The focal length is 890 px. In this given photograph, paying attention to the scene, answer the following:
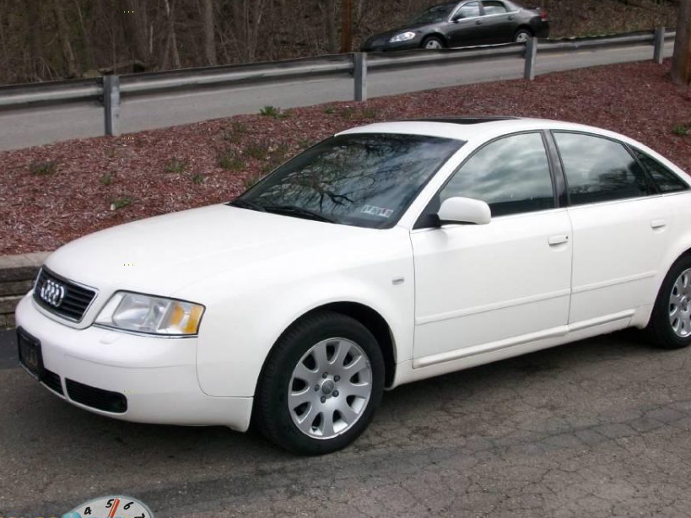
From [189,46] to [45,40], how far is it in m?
4.58

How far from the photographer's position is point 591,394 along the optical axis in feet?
17.3

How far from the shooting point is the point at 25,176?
29.0 ft

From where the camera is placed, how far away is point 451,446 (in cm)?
449

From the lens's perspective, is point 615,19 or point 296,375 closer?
point 296,375

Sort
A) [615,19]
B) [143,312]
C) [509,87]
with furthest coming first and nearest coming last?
[615,19] > [509,87] > [143,312]

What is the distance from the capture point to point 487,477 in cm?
412

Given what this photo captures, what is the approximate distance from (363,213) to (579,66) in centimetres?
1206

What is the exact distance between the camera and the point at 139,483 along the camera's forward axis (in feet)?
13.3

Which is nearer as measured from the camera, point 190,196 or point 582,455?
point 582,455

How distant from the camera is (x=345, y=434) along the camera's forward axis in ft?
14.4

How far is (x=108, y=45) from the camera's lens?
1163 inches

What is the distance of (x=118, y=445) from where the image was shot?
14.6 feet

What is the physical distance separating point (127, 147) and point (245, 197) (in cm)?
487

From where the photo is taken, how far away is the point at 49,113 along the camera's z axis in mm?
10011

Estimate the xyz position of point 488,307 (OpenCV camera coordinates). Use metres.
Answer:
(0.79, 0.27, 4.91)

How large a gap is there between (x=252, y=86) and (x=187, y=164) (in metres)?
2.44

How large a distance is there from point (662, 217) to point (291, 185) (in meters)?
2.45

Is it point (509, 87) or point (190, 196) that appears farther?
point (509, 87)

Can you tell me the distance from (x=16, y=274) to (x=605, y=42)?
12.3 metres

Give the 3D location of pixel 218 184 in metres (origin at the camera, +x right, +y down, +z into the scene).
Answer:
(-1.33, -0.78, 9.34)

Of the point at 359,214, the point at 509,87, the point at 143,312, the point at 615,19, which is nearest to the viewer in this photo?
the point at 143,312

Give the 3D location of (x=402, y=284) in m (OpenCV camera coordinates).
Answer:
(0.29, 0.13, 4.53)
